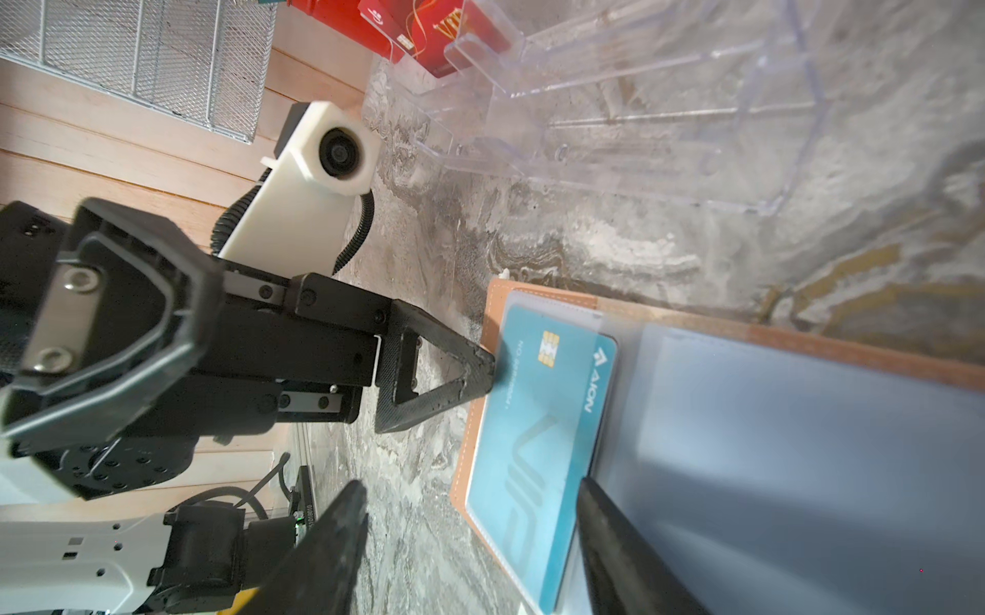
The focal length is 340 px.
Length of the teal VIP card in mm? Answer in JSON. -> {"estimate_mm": 93}
